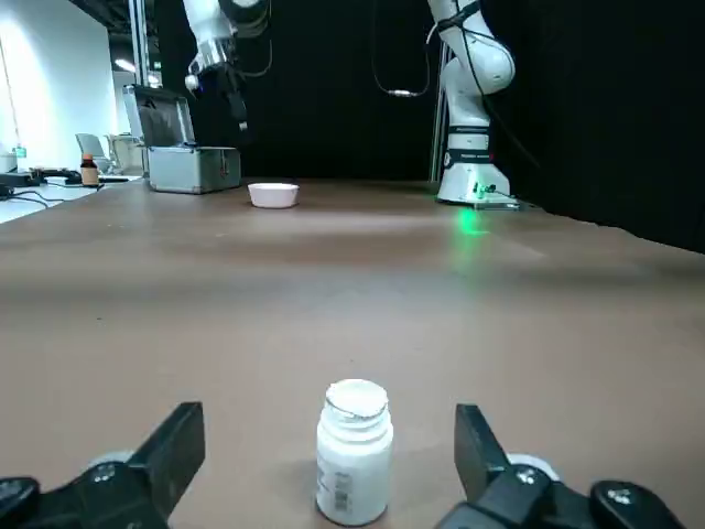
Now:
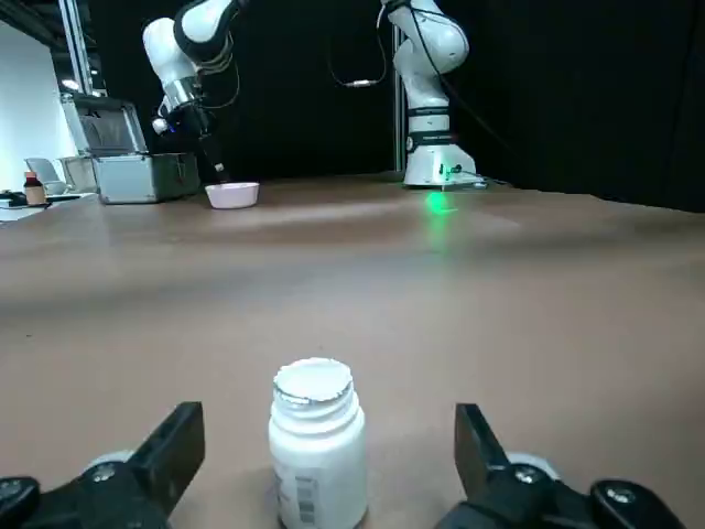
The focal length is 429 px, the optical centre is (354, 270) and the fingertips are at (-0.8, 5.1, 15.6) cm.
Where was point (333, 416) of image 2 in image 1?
[370, 429]
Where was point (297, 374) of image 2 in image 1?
[346, 392]
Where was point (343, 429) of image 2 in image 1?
[376, 440]
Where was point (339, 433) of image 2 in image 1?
[373, 443]
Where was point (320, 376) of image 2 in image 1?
[363, 396]
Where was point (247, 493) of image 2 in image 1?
[285, 481]
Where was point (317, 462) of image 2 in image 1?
[353, 463]
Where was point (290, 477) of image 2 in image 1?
[330, 472]
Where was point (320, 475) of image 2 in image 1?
[354, 473]
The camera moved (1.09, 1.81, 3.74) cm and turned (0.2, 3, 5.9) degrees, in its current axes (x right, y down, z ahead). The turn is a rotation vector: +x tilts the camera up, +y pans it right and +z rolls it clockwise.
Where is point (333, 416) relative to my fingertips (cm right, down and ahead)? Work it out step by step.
Match in image 1: (370, 429)
Lens distortion: small
Without the rotation = (370, 429) rotated by (-0.2, -3, -5.9) degrees = (364, 429)
Parallax in x = 364 - 333 = 31 px
Pixels from centre = 364 - 354 = 10 px
Depth = (focal length * move right - pixels from centre * move ahead) / parallax = (429 * 1.09 - 10 * 3.74) / 31 = (467.61 - 37.4) / 31 = 430.21 / 31 = 13.9 cm
Right of the camera = (x - centre x) * depth / focal length = (333 - 354) * 13.9 / 429 = -0.7 cm
Down from the camera = (y - centre y) * depth / focal length = (416 - 270) * 13.9 / 429 = 4.7 cm
Offset = (right, down, depth) - fingertips = (-0.7, 4.7, 13.9) - (-0.8, 5.1, 15.6) = (0.1, -0.4, -1.7) cm
Between the fingers? yes
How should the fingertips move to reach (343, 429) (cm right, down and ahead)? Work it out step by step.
Match in image 1: (376, 440)
Lens distortion: small
Without the rotation = (376, 440) rotated by (-0.2, -3, -5.9) degrees = (371, 439)
Parallax in x = 371 - 343 = 28 px
Pixels from centre = 371 - 354 = 17 px
Depth = (focal length * move right - pixels from centre * move ahead) / parallax = (429 * 1.09 - 17 * 3.74) / 28 = (467.61 - 63.58) / 28 = 404.03 / 28 = 14.4 cm
Right of the camera = (x - centre x) * depth / focal length = (343 - 354) * 14.4 / 429 = -0.4 cm
Down from the camera = (y - centre y) * depth / focal length = (429 - 270) * 14.4 / 429 = 5.3 cm
Offset = (right, down, depth) - fingertips = (-0.4, 5.3, 14.4) - (-0.8, 5.1, 15.6) = (0.4, 0.2, -1.2) cm
Between the fingers? yes
